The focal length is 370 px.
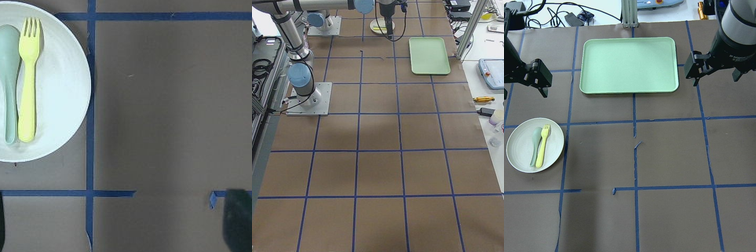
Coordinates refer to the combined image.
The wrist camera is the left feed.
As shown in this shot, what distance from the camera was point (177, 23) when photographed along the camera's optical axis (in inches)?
17.94

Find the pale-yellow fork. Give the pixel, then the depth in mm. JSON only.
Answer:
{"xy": [27, 80], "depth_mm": 447}

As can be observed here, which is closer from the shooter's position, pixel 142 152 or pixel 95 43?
pixel 95 43

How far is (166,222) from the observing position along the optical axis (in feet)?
1.737

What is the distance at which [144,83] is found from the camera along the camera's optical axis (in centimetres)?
47.3

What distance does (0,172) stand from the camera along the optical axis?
1.610 ft

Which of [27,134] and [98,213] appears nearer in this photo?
[27,134]

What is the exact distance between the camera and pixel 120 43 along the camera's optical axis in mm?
457

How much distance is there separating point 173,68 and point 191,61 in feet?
0.075

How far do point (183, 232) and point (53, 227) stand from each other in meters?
0.184

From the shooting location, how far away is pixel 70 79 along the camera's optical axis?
45.9cm

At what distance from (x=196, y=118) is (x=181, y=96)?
0.118 feet

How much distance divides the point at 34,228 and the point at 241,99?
331 millimetres

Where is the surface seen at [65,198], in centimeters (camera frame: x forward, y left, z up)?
(50.8, 8.4, -10.1)

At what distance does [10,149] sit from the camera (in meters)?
0.470

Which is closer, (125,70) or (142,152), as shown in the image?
(125,70)

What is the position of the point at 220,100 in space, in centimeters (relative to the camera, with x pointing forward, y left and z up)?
(48.8, -12.1, 3.4)

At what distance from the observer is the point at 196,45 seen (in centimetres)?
46.5
